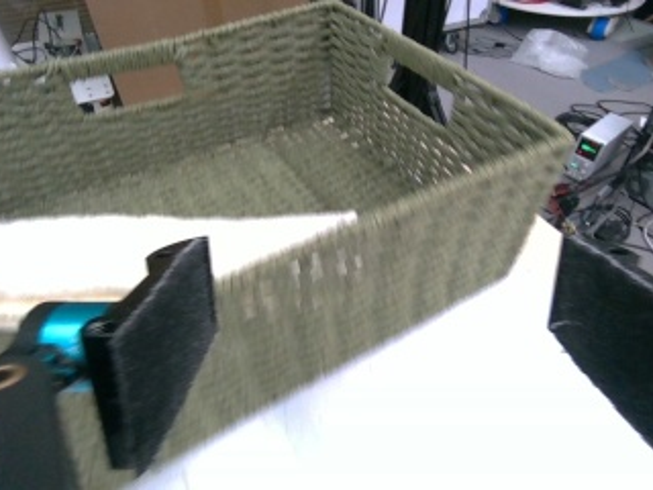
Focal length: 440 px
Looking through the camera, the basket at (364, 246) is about 20.0cm away.
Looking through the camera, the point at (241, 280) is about 17.4cm away.
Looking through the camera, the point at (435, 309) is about 29.0cm away.
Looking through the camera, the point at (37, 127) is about 33.3cm away.
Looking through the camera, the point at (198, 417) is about 22.2cm away.
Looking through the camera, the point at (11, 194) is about 35.5cm away.
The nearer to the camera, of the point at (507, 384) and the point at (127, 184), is the point at (507, 384).
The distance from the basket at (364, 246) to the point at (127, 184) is 27.9cm.
